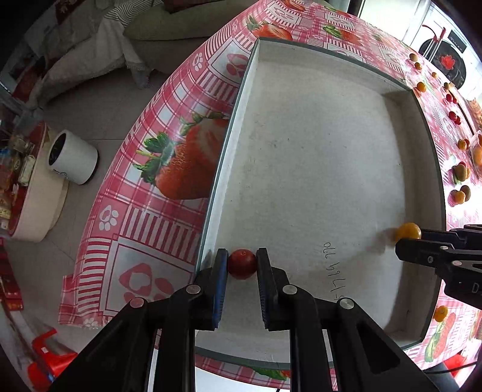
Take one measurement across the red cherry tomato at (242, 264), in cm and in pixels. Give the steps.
Physical span ≈ 2.0 cm
Opposite edges: (242, 248), (242, 279)
Apparent span = 279 − 248 = 31 px
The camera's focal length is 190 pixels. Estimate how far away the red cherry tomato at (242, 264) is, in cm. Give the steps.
Depth = focal length × physical span ÷ apparent span = 190 × 2.0 ÷ 31 = 12.3 cm
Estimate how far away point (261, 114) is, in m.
0.155
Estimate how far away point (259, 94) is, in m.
0.161
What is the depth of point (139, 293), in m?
0.123
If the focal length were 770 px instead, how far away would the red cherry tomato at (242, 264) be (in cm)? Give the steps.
Depth = focal length × physical span ÷ apparent span = 770 × 2.0 ÷ 31 = 49.7 cm
